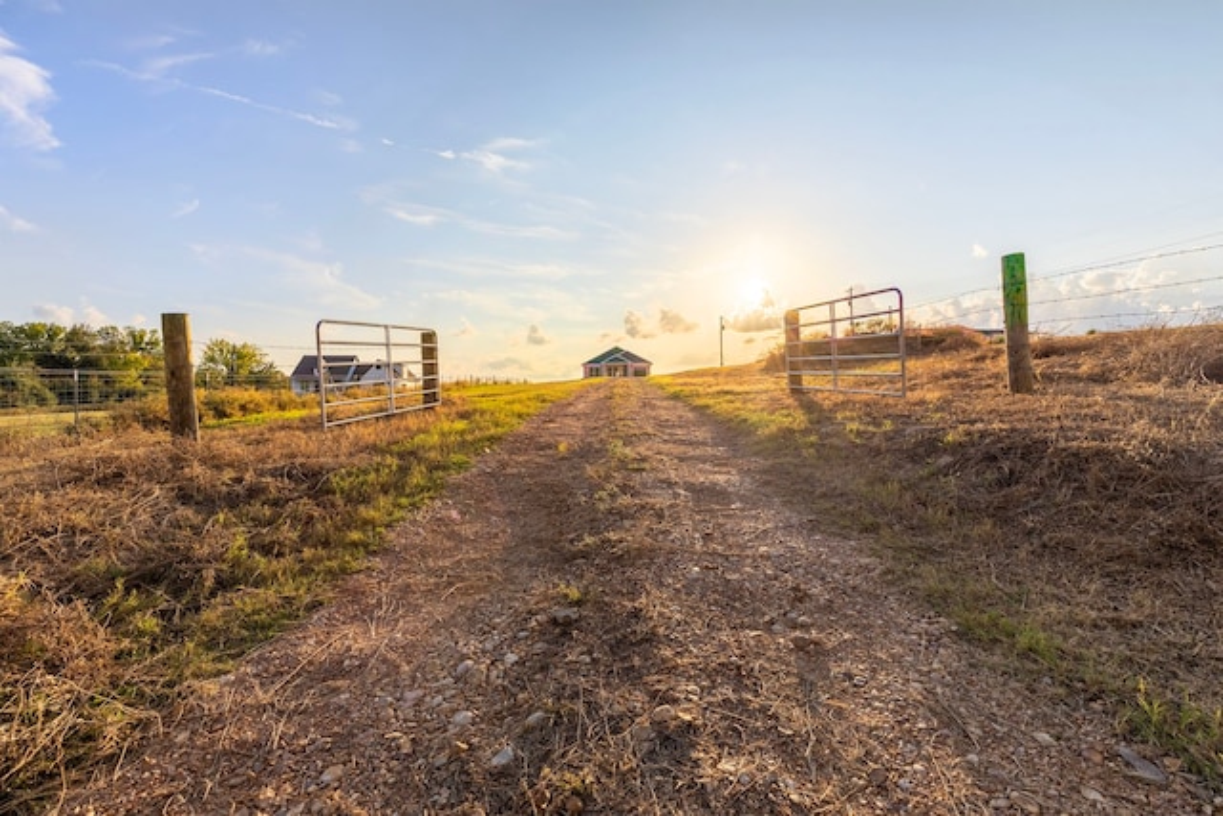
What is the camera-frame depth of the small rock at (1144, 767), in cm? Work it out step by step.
Edge pixels: (1116, 750), (1166, 782)
True size across the view ≈ 19.6 cm
Size in pixels = √((1166 − 1116)² + (782 − 750)²) = 59 px
Focal length ≈ 540 px
Depth = focal length × true size ÷ size in pixels = 540 × 19.6 ÷ 59 = 179.4 cm
